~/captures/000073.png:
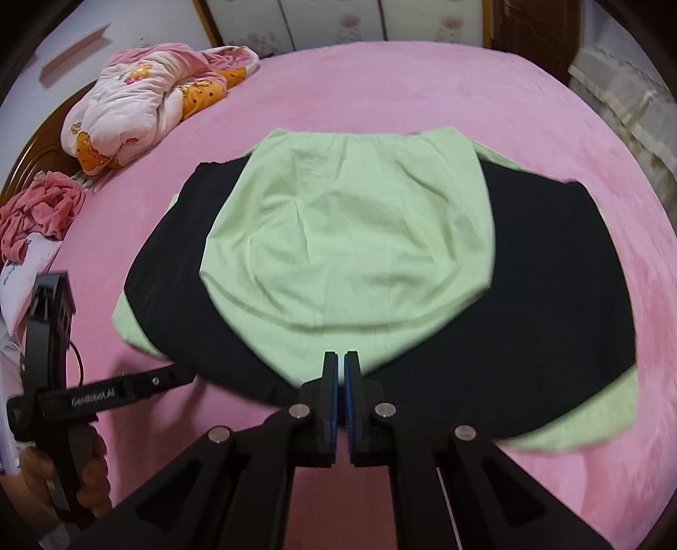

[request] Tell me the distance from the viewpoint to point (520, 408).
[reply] 5.5 inches
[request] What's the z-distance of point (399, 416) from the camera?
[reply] 2.9 inches
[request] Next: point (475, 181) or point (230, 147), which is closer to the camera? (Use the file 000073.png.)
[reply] Point (475, 181)
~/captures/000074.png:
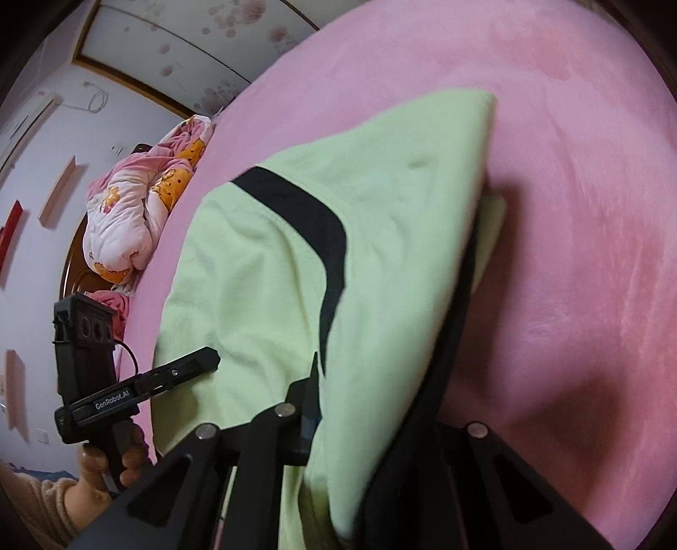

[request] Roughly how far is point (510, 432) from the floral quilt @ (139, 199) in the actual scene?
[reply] 47.6 inches
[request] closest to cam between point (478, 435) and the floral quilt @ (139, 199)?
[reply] Point (478, 435)
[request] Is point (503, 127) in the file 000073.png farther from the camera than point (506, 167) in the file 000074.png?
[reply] Yes
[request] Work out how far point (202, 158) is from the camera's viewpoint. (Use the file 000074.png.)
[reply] 35.3 inches
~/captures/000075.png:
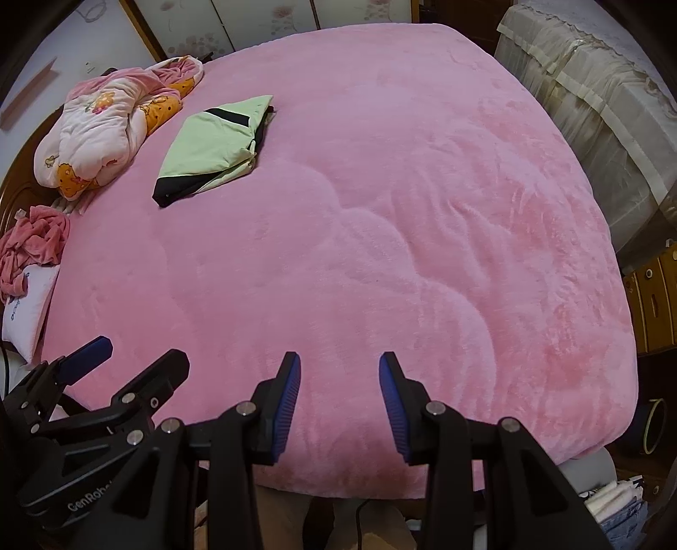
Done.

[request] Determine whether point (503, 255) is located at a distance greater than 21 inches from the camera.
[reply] No
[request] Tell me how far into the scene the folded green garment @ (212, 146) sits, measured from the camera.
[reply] 18.5 inches
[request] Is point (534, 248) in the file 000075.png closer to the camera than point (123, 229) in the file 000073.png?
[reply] Yes
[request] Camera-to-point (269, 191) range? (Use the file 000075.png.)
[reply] 16.6 inches
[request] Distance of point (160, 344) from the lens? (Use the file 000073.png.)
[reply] 8.6 inches
